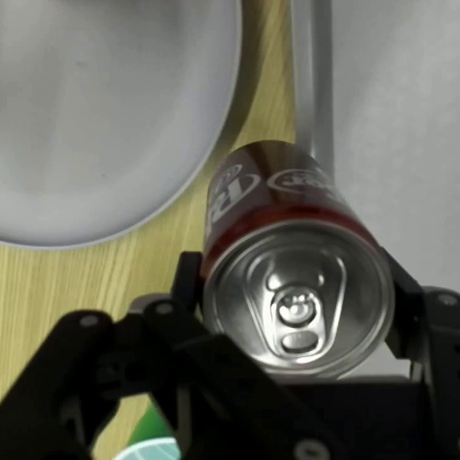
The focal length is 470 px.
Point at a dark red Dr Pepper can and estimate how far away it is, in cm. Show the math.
Location: (297, 298)
Endpoints: (204, 260), (386, 260)
Size in the image = 386 - 204 = 182 px
Real size ≈ 5.2 cm
Depth = focal length * real size / size in the image = 470 * 5.2 / 182 = 13.4 cm
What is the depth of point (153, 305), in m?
0.12
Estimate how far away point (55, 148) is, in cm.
29.0
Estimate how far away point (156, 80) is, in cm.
26.2
